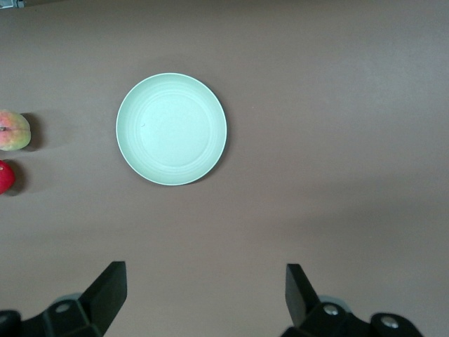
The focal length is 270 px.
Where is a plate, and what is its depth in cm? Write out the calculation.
Position in the image: (170, 126)
Opposite edges: (171, 73), (171, 184)
Span in the image = 184 - 73 = 111 px
Physical span ~ 22.7 cm
Depth = focal length * physical span / span in the image = 270 * 22.7 / 111 = 55.2 cm
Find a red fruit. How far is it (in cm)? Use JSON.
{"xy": [7, 173], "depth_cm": 55.3}
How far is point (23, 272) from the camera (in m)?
0.619
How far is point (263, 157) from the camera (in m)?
0.579
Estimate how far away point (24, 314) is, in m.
0.630
